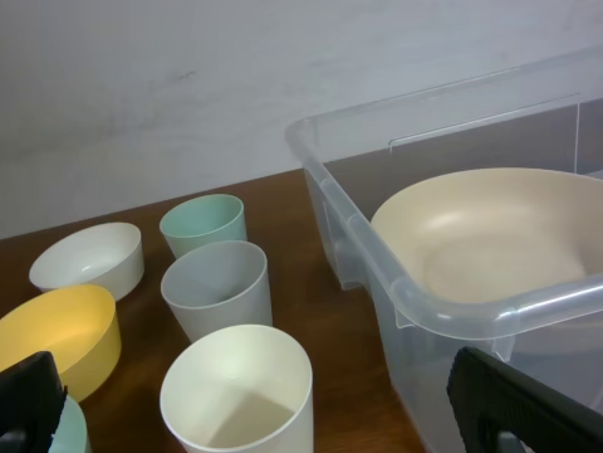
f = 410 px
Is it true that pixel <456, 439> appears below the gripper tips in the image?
Yes.
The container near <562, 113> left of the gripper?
no
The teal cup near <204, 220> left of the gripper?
yes
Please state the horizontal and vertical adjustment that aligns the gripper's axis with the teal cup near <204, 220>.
The gripper should go 2.2 inches to the left and 3.8 inches down.
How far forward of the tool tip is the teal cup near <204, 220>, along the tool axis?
11.4 inches along the approach axis.
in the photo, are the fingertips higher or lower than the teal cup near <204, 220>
In the photo, the fingertips appear lower than the teal cup near <204, 220>.
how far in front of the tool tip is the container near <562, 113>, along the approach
The container near <562, 113> is 13.1 inches ahead.
